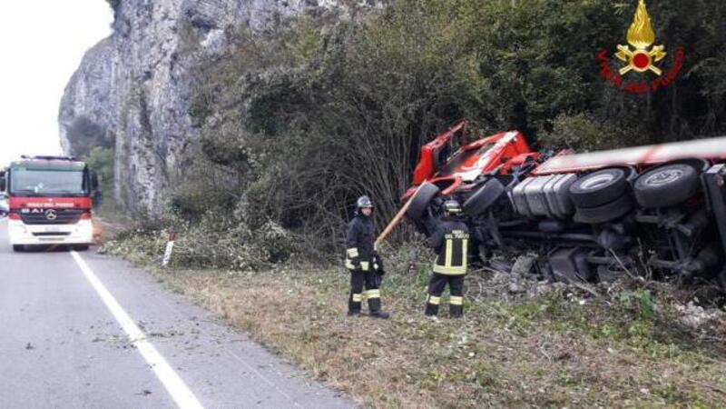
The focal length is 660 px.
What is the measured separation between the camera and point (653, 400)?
466 centimetres

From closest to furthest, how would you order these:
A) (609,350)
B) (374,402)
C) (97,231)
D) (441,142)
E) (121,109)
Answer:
(374,402), (609,350), (441,142), (97,231), (121,109)

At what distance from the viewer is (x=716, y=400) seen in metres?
4.66

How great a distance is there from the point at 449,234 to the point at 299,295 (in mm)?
2799

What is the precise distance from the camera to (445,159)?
12492 mm

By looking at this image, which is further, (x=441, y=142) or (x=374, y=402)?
(x=441, y=142)

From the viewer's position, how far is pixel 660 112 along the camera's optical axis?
1124 centimetres

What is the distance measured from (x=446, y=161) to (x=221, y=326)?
6.17 m

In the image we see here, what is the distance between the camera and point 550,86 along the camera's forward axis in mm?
13195

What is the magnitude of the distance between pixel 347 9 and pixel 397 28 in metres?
4.47

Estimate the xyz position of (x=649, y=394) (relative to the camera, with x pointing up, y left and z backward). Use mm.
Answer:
(-1387, -2088, -4777)

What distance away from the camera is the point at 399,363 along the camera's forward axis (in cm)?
575

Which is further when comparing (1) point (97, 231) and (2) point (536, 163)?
(1) point (97, 231)

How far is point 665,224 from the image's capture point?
721 centimetres

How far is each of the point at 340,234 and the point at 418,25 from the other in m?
4.77

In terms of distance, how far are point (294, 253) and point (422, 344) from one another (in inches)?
309

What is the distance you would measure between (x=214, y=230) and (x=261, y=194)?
1376 millimetres

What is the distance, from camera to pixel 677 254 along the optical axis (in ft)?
24.3

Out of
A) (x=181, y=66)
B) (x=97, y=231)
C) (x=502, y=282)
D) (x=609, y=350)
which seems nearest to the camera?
(x=609, y=350)

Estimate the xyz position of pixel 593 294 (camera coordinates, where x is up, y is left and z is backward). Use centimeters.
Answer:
(-106, -272, -775)

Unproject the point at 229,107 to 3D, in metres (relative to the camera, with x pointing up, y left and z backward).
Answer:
(2.76, 3.82, -18.67)

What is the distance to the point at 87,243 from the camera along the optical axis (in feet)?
62.4
